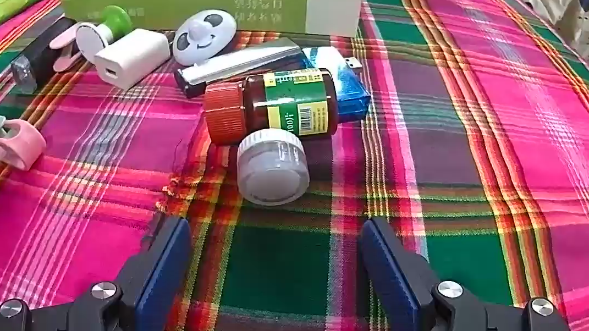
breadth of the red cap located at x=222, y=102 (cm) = 1.7
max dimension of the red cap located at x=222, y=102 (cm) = 2.7
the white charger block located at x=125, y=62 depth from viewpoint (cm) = 18.1
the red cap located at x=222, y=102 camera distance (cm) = 14.1
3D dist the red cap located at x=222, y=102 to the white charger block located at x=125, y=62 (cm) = 8.2
